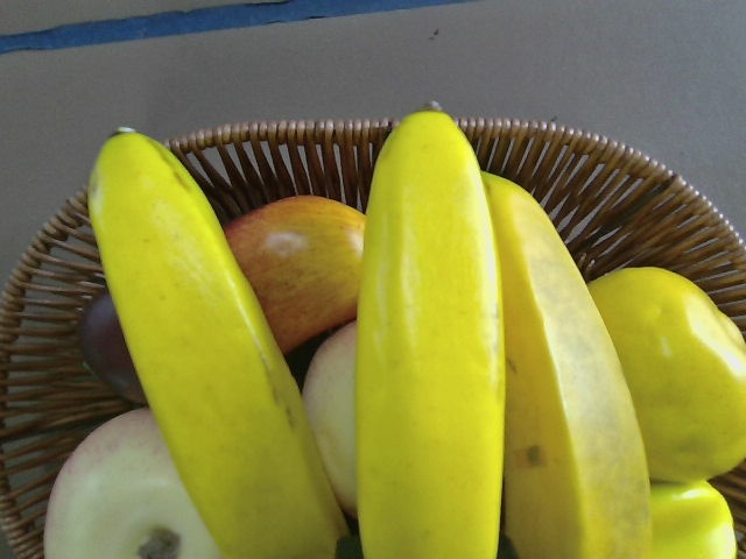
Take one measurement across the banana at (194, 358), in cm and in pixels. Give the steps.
True size ≈ 3.7 cm
Edge pixels: (141, 381), (267, 327)
Size in pixels = √((267 - 141)² + (381 - 327)²) = 137 px
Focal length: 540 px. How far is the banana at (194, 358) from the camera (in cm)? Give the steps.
Distance from the camera = focal length × true size / size in pixels = 540 × 3.7 / 137 = 14.6 cm
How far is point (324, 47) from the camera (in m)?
0.24
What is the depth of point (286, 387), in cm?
15.4
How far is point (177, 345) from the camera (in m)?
0.14
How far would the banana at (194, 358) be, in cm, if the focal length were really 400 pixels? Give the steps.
Distance from the camera = focal length × true size / size in pixels = 400 × 3.7 / 137 = 10.8 cm
